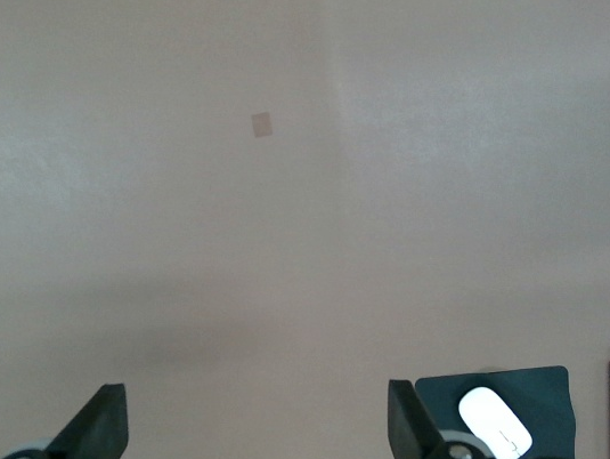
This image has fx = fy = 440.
> is the camera less than 100 centimetres away from the mouse at (495, 424)
Yes
> Camera distance of the surface at (326, 187) in centimetres? Don't use digits.
Fifty-eight centimetres
> Estimate how far from the lens the surface at (409, 3) is. Give it in centimetres. Don't use digits.
Fifty-six centimetres
> What's the range from the camera to the surface at (42, 279) in centimetres? Don't use digits.
Fifty-eight centimetres
> If I drew a straight line from the mouse at (495, 424) to the surface at (496, 195), how long would it be in centimetres? Don't use digits.
Thirty centimetres
> Estimate how far from the lens the surface at (381, 331) is. Give it in centimetres. Don't use digits.
Fifty-nine centimetres
> Let me know the depth of the surface at (106, 278). Give it in centimetres. Don't use digits.
Fifty-eight centimetres
